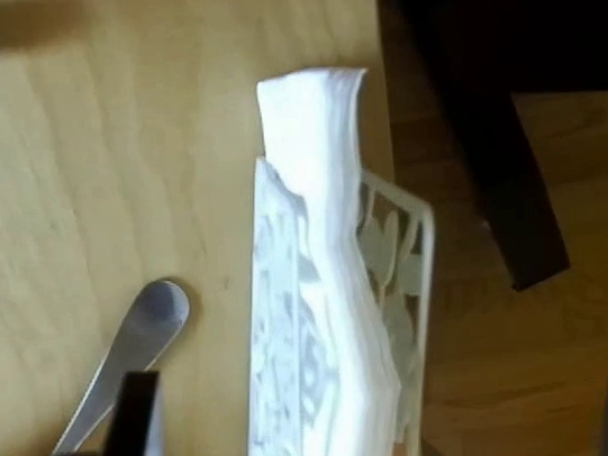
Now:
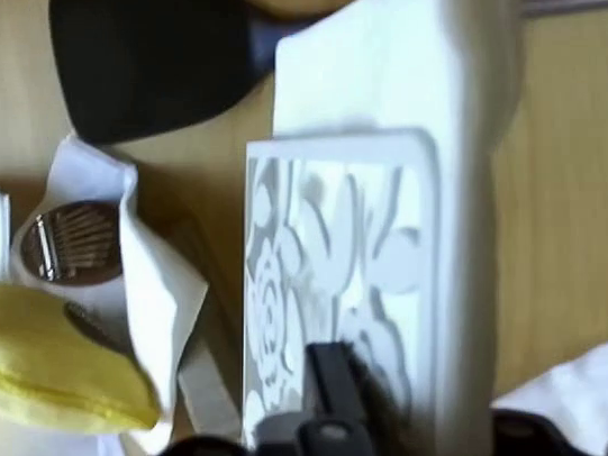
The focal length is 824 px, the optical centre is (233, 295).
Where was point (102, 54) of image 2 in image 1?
out of view
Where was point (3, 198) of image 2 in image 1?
out of view
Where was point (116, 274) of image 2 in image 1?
out of view
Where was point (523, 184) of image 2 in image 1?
out of view
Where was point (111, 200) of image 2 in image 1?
out of view
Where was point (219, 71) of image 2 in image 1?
out of view
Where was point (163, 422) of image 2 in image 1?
out of view
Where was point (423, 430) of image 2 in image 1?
on the gripper
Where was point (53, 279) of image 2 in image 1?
out of view
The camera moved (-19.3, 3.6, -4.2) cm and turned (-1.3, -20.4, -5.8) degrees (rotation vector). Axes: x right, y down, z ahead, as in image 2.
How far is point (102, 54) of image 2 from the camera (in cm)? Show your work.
Same point in image 1: out of view, so can't triangulate
Depth by eye ≈ 45.5 cm
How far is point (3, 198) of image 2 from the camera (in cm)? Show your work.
Same point in image 1: out of view, so can't triangulate
Depth by eye ≈ 51.2 cm
